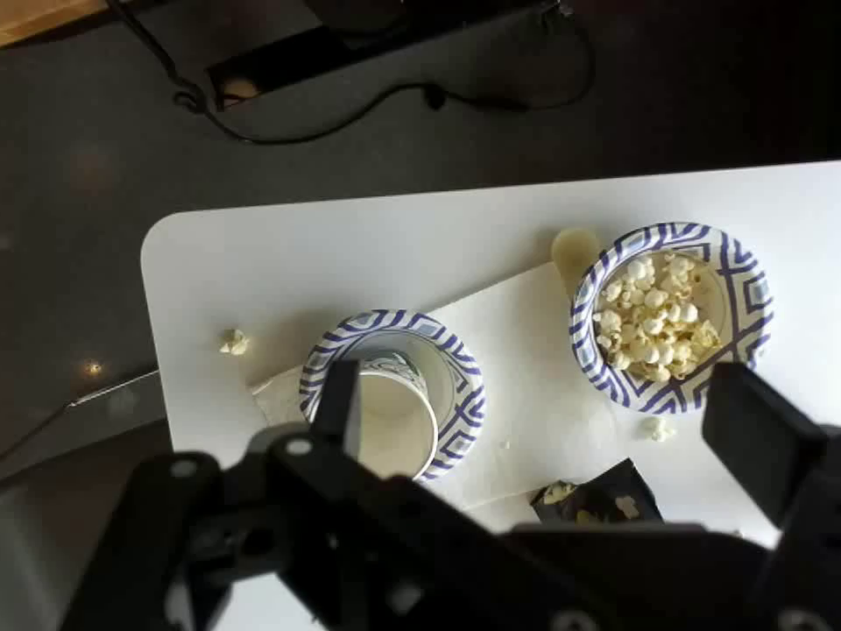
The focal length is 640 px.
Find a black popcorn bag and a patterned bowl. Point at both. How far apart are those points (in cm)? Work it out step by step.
Black popcorn bag: pixel (611, 500), depth: about 50.1 cm
Patterned bowl: pixel (739, 308), depth: about 49.7 cm
Difference across the image: about 17.9 cm
Depth difference = 50.1 - 49.7 = 0.4 cm
Straight-line distance = sqrt(difference across the image^2 + depth difference^2) = sqrt(17.9^2 + 0.4^2) = 17.9 cm
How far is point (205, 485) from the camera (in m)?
0.10
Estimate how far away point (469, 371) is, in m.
0.51
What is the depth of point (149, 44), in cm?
117.2
